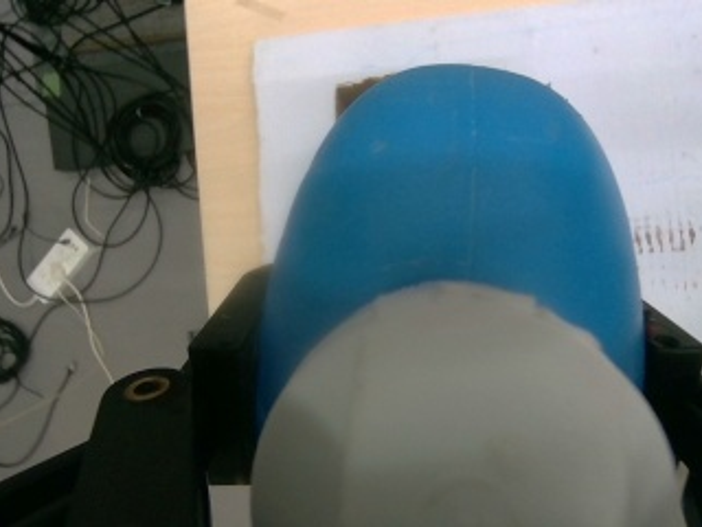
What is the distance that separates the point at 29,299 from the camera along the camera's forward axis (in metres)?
1.468

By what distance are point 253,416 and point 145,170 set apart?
1406mm

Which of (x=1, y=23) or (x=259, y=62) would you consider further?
(x=1, y=23)

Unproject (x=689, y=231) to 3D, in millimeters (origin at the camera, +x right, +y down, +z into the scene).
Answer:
(371, -35, 499)

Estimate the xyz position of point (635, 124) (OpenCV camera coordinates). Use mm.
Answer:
(312, -153, 504)

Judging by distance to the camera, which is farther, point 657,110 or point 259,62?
point 259,62

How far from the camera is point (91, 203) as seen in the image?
140.2 centimetres

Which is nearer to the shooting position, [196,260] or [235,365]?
[235,365]

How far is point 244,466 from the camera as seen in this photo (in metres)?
0.089

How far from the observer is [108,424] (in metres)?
0.070

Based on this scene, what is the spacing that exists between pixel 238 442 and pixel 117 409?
0.023 metres

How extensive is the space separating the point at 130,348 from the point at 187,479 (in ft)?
4.931

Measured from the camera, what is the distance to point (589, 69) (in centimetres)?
50.9

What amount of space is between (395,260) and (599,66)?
1.798 feet

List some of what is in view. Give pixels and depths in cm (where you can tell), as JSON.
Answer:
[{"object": "grey cap", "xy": [466, 418]}, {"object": "blue bottle", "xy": [459, 220], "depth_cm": 7.7}]

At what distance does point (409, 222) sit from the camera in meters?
0.079

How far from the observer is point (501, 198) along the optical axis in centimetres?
7.8

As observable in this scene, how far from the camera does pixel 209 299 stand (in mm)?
621
